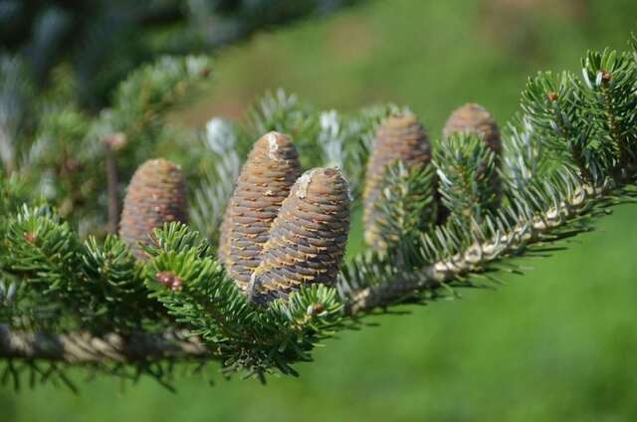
ok so the conifer branch seen at column 479, row 253 and the surface at column 228, row 309, which one is further away from the camera in this shot Answer: the conifer branch seen at column 479, row 253
Along the viewing direction, how far away is the upright fir cone seen at column 257, row 203? (in centimeters) Answer: 52.9 cm
Distance of the conifer branch seen at column 479, row 253 relative to the surface at column 228, row 309? (in centimeters) Answer: 12.8 cm
Say how far the surface at column 283, row 250 is from the upright fir cone seen at column 257, row 203. (in centimeters) Answer: 3.0 cm
